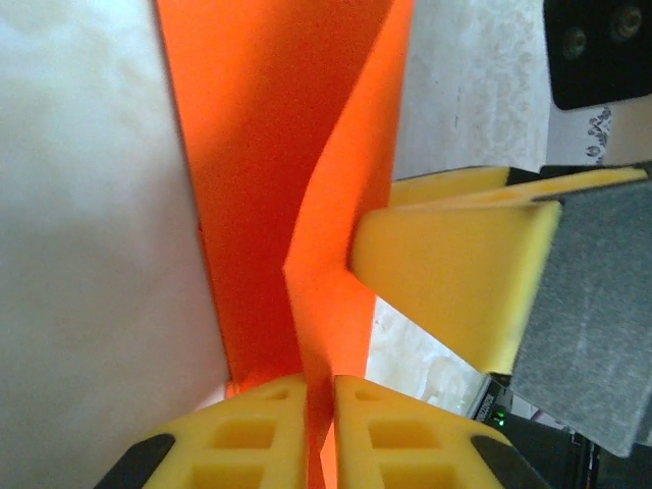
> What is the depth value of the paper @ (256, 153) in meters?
0.090 meters
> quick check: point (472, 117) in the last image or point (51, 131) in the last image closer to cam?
point (51, 131) in the last image
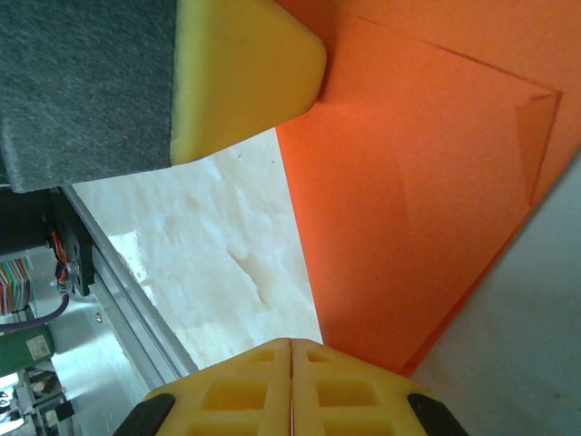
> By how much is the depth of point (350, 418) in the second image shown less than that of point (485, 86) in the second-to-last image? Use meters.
0.187 meters
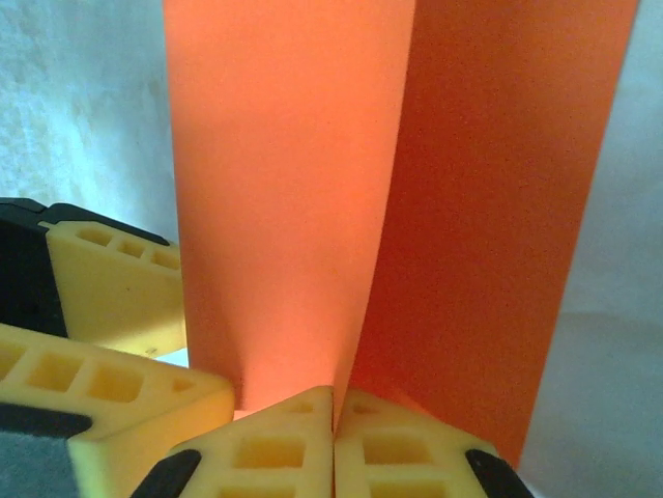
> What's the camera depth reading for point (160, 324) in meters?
0.136 meters
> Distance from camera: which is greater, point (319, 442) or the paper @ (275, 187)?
the paper @ (275, 187)
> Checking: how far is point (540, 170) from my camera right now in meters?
0.070 meters
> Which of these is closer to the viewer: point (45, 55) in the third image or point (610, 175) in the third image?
point (610, 175) in the third image
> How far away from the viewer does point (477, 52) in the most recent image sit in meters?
0.071 meters
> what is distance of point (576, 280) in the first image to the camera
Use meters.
0.072 meters
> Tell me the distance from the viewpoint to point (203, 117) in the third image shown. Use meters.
0.094 meters
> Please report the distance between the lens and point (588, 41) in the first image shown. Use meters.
0.126 meters
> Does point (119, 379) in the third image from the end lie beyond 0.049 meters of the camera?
yes
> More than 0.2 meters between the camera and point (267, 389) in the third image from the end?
no
